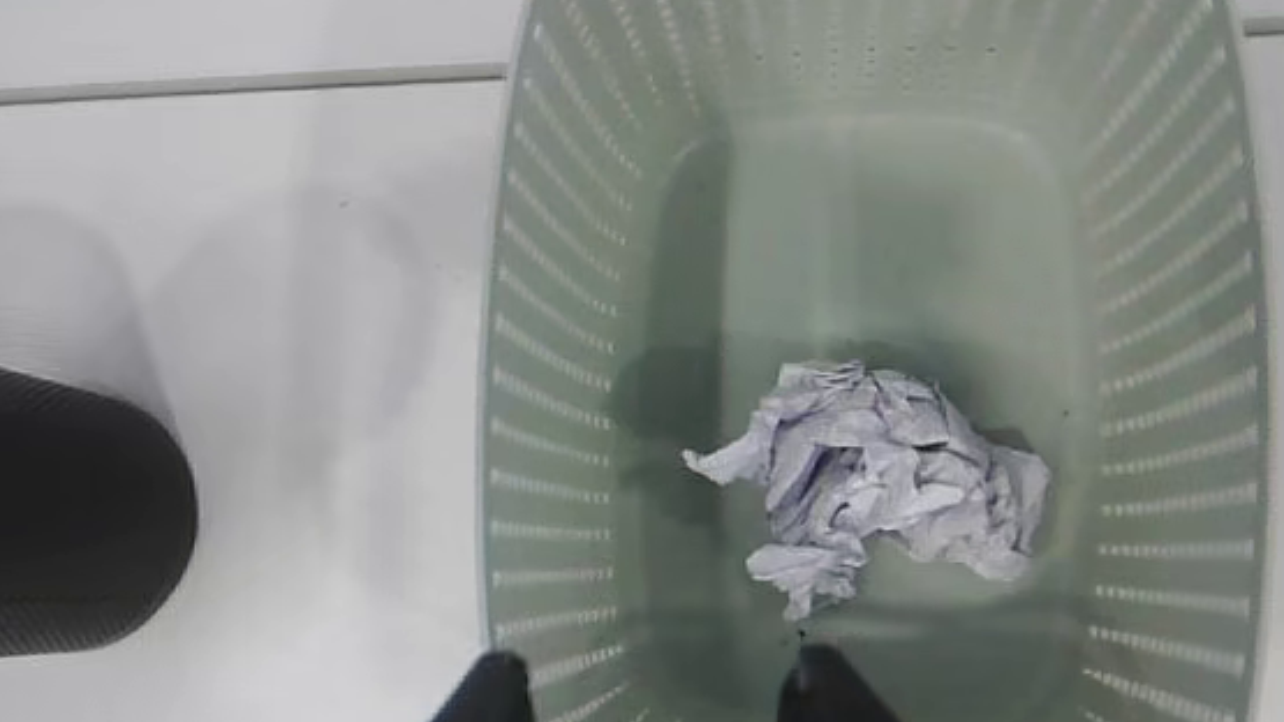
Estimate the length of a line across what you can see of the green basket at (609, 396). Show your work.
Real size: about 15.8 cm
Edge pixels: (482, 409), (1268, 409)
Apparent size = 1268 - 482 = 786 px
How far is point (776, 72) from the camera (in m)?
0.316
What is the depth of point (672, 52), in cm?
30.1
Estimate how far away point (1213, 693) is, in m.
0.226
